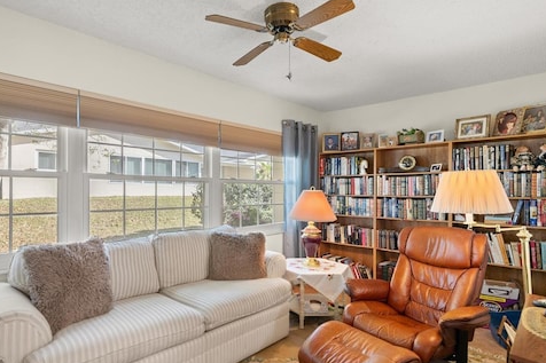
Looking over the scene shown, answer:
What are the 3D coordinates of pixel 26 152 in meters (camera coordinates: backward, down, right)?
(-2.24, -0.21, -1.78)

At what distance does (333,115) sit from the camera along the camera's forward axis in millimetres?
4798

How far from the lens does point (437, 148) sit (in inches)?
154

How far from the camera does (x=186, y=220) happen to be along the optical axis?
10.7ft

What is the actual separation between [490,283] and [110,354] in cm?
341

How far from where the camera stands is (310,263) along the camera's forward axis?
3.10 m

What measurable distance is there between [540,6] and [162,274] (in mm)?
3130

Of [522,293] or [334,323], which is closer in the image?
[334,323]

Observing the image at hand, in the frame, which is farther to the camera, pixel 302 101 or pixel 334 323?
pixel 302 101

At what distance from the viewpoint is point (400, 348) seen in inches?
68.8

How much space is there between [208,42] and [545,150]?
319 cm

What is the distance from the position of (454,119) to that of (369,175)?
109 centimetres

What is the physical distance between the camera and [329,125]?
483 cm

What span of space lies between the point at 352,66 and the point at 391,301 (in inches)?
81.4

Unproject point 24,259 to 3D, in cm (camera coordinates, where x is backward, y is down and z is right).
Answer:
(-175, 44, -142)

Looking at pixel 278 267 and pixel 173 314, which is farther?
pixel 278 267

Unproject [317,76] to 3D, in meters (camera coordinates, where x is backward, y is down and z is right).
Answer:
(-3.34, -1.06, 0.43)

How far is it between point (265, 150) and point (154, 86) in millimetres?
1529

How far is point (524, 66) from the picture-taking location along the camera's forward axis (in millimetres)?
3206

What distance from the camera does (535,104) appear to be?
11.0ft

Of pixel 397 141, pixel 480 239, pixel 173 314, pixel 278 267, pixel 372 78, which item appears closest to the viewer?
pixel 173 314

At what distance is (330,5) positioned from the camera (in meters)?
1.62

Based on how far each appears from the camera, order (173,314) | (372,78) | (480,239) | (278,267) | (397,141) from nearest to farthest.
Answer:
(173,314)
(480,239)
(278,267)
(372,78)
(397,141)
